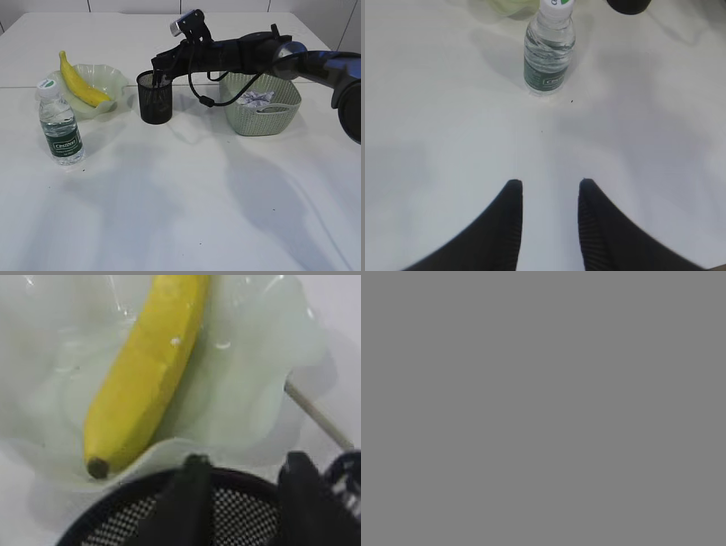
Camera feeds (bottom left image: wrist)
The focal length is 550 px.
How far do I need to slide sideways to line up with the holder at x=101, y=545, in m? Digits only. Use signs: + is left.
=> +0.043
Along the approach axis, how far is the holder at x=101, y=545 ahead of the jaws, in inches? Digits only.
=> 1.3
